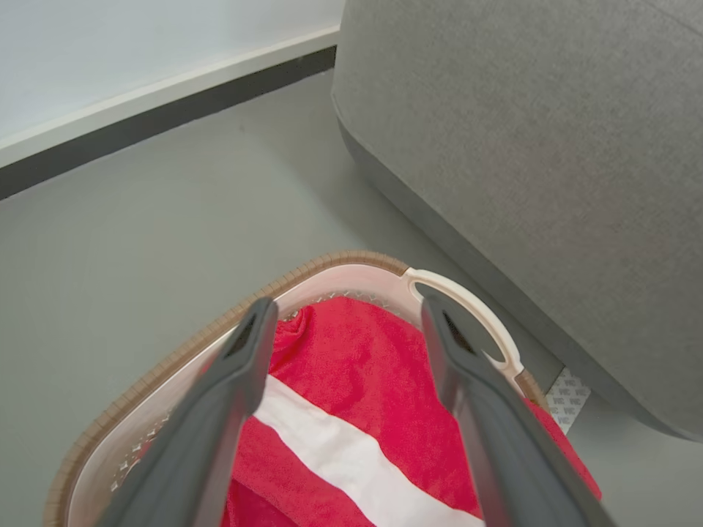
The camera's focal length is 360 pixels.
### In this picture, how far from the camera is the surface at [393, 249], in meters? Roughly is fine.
0.49 m

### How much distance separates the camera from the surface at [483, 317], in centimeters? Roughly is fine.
27 cm

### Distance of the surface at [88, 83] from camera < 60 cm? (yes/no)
yes

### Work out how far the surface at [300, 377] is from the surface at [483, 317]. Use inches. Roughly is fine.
6 in

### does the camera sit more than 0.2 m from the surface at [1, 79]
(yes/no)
yes

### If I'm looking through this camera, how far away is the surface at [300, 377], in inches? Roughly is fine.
11 in

